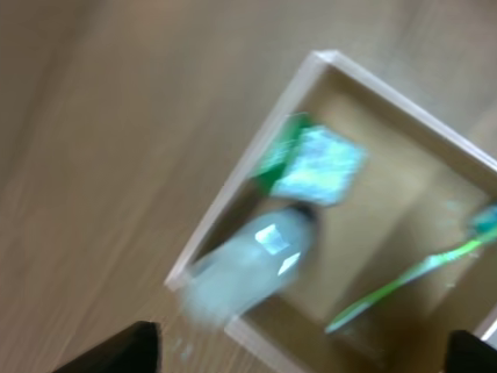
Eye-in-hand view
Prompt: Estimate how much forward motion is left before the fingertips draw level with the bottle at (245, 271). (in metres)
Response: about 0.111 metres

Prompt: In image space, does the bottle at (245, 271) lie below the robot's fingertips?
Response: no

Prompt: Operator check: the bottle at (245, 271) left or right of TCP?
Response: left

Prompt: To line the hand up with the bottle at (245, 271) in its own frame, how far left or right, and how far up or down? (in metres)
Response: left: 0.031 metres, down: 0.057 metres

